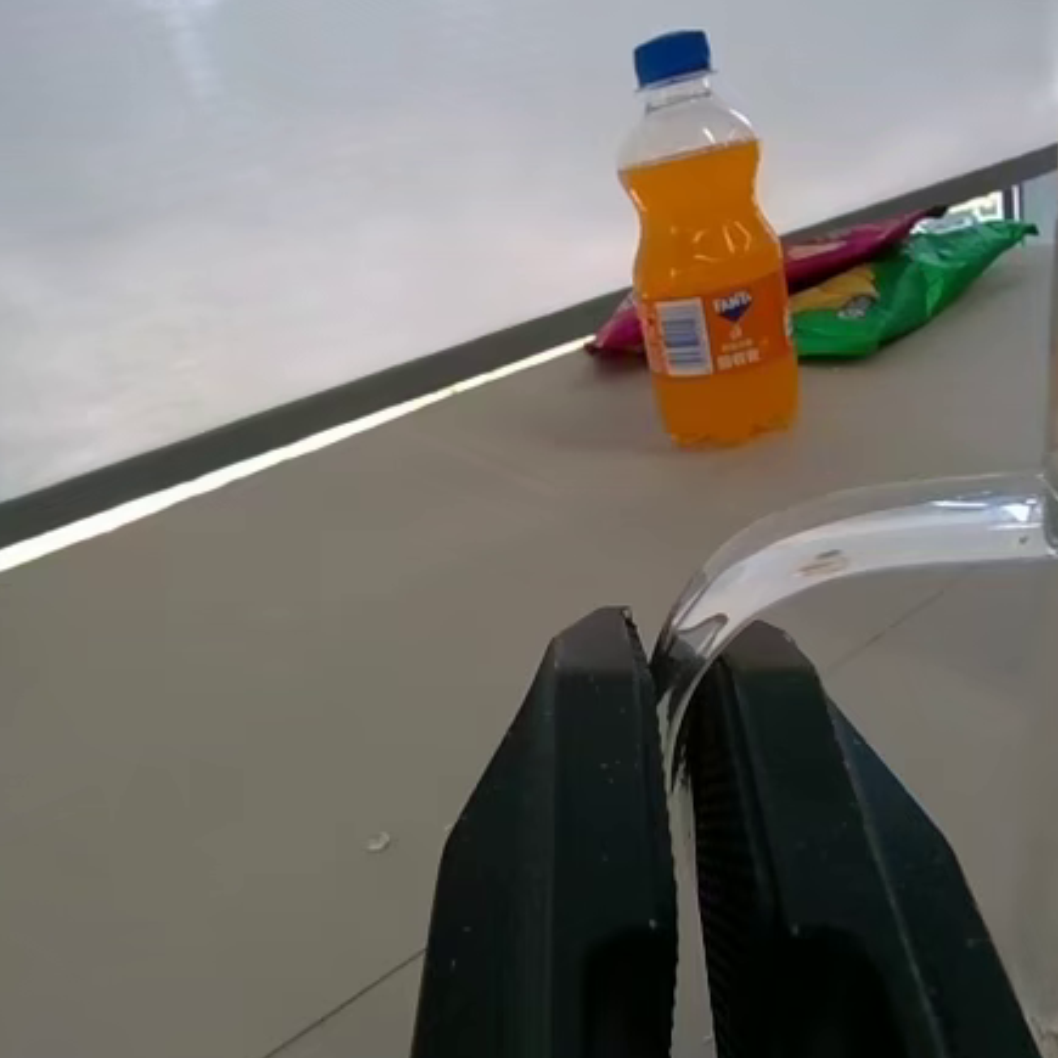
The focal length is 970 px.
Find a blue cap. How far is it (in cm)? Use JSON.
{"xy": [682, 52], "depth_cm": 37.1}
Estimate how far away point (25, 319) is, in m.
0.608
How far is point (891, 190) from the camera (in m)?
1.036
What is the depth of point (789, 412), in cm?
41.9
